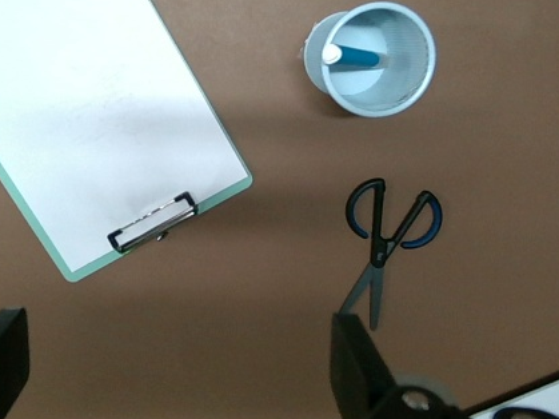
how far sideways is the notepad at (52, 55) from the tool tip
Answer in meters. 0.145 meters left, approximately.
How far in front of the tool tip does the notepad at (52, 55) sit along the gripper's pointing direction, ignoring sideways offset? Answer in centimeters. Estimated 34.9 centimeters.
